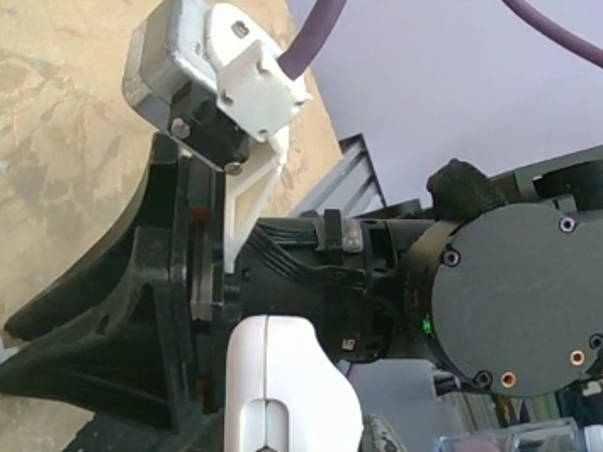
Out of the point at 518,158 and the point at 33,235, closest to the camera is the point at 33,235.
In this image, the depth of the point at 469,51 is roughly 755 millimeters.
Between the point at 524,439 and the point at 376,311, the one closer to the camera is the point at 376,311.
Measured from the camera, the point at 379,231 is 279 millimeters away.
